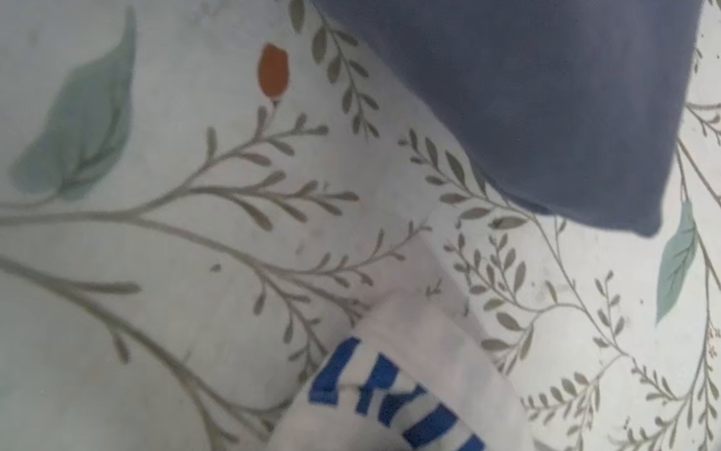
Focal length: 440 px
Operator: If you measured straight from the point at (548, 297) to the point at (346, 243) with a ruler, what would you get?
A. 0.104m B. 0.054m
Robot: B. 0.054m
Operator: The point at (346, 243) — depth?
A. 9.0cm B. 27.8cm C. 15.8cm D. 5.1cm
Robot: A. 9.0cm
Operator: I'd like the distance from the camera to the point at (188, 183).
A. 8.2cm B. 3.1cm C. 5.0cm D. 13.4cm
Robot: A. 8.2cm
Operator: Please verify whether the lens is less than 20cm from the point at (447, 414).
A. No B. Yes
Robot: B. Yes
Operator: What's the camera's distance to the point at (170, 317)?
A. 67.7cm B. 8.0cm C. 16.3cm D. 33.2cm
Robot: B. 8.0cm
